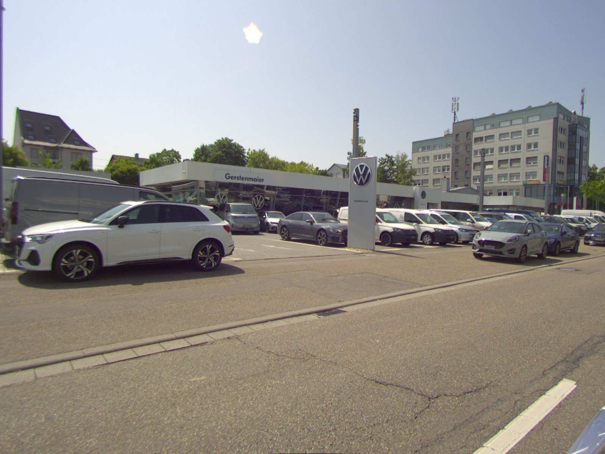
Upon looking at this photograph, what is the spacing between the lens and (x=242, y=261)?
423 inches

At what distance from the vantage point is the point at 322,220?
18799mm

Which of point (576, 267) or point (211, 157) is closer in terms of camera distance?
point (576, 267)

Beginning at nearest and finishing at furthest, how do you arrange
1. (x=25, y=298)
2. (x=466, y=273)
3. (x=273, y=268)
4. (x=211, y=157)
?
(x=25, y=298) → (x=273, y=268) → (x=466, y=273) → (x=211, y=157)

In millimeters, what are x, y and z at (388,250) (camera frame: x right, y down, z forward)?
(3551, 921, 15383)

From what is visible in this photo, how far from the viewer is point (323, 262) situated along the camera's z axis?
11232mm

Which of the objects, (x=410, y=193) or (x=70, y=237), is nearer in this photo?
(x=70, y=237)

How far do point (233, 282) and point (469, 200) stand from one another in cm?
4838

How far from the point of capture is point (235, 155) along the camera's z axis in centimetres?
7722

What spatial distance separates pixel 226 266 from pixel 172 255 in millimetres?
1576

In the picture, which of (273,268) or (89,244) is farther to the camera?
(273,268)

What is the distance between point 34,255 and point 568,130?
93275mm

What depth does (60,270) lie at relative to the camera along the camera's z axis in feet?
23.5

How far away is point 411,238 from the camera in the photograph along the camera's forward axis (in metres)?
17.8

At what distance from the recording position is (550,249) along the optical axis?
16397mm

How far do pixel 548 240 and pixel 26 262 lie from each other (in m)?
17.4

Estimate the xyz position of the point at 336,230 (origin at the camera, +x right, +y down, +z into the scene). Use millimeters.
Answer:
(1485, 127, 16348)

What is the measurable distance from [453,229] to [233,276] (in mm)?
14191

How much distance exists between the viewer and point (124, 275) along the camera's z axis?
810 cm

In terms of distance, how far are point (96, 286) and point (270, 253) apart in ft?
22.3

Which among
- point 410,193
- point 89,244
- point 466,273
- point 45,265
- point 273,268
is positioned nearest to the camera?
point 45,265

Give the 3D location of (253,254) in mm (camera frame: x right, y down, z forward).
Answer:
(-1675, 888, 12841)

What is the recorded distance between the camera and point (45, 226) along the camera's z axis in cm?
752
